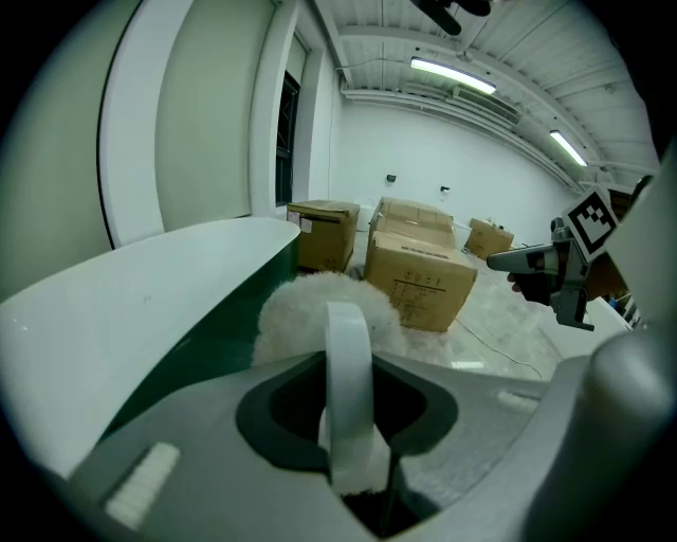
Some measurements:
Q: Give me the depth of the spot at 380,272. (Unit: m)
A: 0.74 m
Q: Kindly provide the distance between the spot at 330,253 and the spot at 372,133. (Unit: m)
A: 2.69 m
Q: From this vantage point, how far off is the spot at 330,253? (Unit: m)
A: 1.12 m
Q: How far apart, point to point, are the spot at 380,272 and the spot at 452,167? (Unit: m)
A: 3.10 m
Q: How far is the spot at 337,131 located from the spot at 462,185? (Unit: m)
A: 2.49 m
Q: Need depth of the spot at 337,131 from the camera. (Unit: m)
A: 2.15 m
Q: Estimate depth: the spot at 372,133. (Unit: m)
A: 2.30 m
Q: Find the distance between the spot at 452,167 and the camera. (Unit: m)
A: 2.29 m
